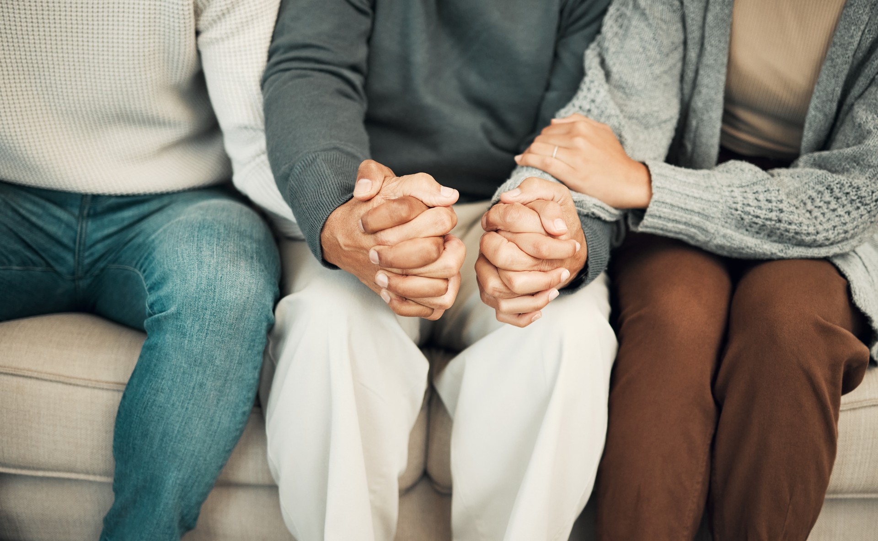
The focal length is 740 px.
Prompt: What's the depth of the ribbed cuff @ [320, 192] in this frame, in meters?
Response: Approx. 0.649 meters.

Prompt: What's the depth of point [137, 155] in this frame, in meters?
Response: Approx. 0.774 meters.

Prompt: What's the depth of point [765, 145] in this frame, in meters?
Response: Approx. 0.846 meters.

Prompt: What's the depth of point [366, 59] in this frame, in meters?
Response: Approx. 0.817 meters.

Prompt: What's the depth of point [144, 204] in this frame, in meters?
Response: Approx. 0.785 meters.

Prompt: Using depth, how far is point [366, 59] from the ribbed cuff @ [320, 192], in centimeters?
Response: Approx. 23.7 centimeters.

